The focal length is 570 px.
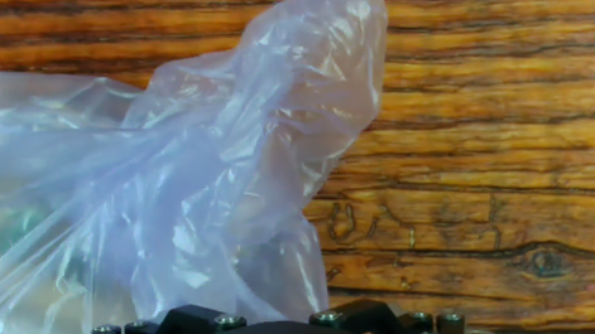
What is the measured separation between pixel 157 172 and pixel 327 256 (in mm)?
164

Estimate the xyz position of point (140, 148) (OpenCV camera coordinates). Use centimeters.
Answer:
(-7.5, -0.9, 26.9)

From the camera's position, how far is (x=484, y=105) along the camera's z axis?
1.285 feet

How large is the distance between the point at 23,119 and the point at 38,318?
0.380 feet

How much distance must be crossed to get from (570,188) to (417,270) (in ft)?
0.384

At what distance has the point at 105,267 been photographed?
255 millimetres

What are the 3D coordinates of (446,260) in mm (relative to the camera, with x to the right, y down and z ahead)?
(100, 63, 387)

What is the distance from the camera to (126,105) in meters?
0.343

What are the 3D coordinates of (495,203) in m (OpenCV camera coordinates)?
(0.133, 0.025, 0.389)

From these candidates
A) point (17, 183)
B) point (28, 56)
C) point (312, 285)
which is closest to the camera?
point (17, 183)

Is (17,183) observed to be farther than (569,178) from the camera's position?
No

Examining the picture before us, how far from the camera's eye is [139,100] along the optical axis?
1.111 feet

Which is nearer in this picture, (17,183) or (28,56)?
(17,183)

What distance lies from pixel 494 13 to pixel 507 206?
0.132 metres

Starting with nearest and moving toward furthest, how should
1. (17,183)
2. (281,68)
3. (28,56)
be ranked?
(281,68)
(17,183)
(28,56)

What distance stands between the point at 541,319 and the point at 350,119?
0.228 m

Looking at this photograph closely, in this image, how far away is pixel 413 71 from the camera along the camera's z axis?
15.42 inches

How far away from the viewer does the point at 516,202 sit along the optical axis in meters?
0.389

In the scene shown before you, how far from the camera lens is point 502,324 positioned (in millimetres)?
386

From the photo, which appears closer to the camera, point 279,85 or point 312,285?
point 279,85

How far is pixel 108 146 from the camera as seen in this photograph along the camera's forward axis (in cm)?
28.2

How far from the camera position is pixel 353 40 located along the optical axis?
0.790 ft

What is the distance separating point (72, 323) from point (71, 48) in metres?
0.209
